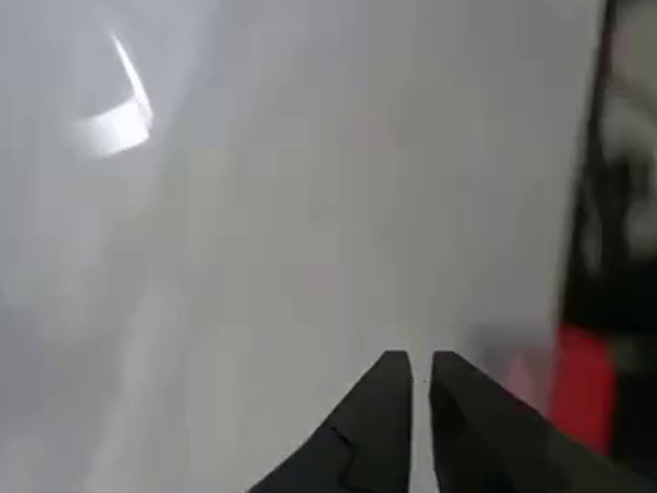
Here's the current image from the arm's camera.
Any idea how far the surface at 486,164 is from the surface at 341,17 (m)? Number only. 0.143
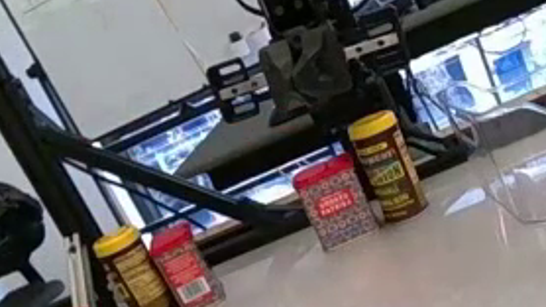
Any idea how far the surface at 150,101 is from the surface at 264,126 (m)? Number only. 2.473
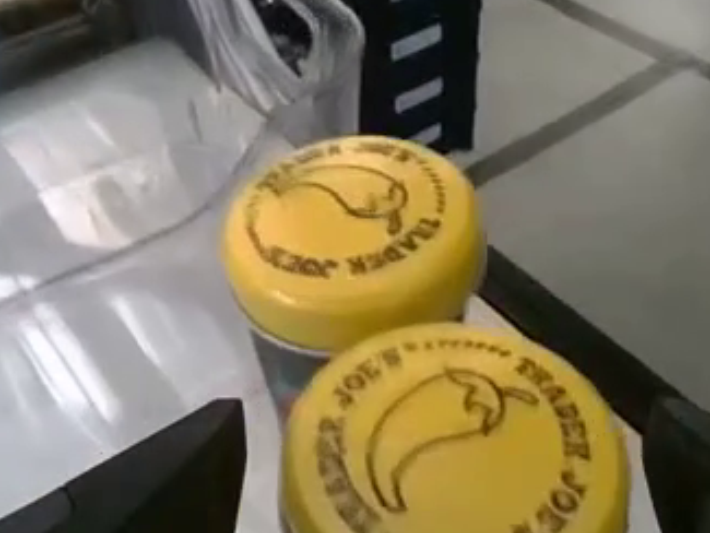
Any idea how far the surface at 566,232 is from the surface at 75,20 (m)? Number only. 1.186
